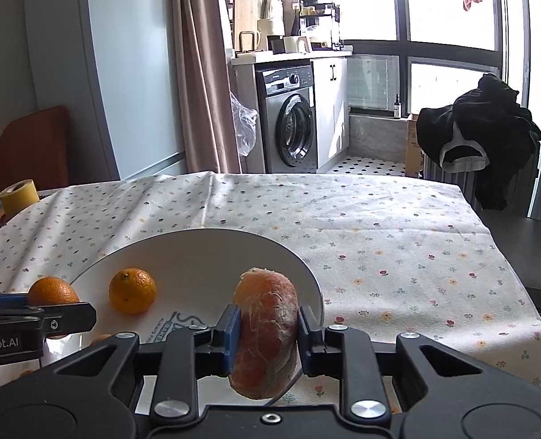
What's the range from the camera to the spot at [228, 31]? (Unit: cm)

129.4 centimetres

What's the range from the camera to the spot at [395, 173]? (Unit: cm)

238.0 centimetres

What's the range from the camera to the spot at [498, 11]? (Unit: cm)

167.6 centimetres

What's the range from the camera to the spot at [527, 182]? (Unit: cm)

91.0 centimetres

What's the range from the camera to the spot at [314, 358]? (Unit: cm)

9.2 centimetres

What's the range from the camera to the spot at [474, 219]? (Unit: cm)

36.0 centimetres

